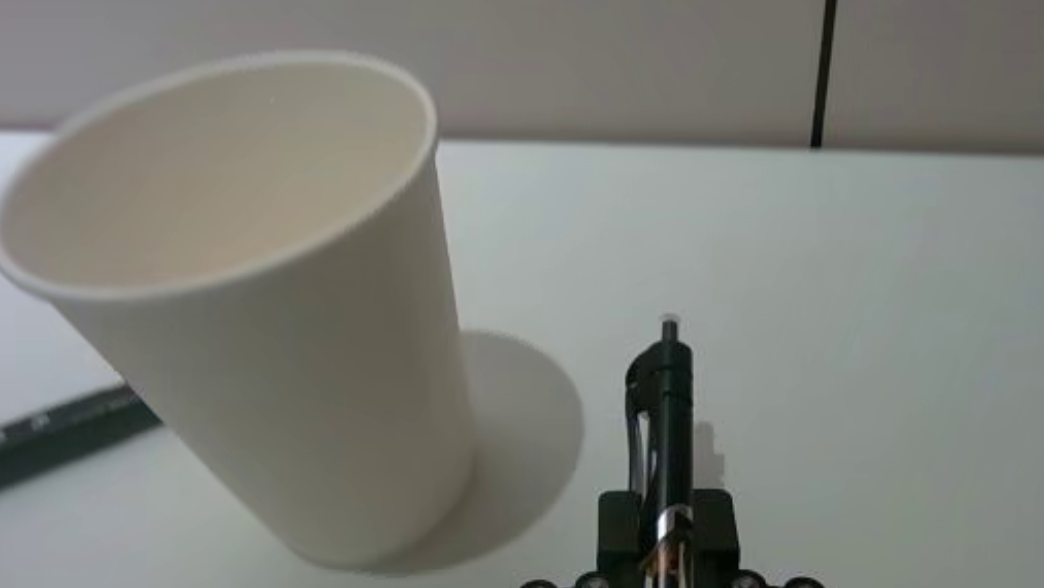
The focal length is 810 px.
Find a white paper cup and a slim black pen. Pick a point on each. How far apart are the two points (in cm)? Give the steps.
White paper cup: at (281, 300), depth ~ 14.6 cm
Slim black pen: at (661, 432), depth ~ 17.3 cm
Offset across the image ~ 7.5 cm
Depth offset = 17.3 - 14.6 = 2.7 cm
Distance = sqrt(offset across the image**2 + depth offset**2) = sqrt(7.5**2 + 2.7**2) = 8.0 cm
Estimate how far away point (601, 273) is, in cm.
30.7
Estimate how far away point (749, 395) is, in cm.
25.8
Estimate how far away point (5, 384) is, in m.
0.29
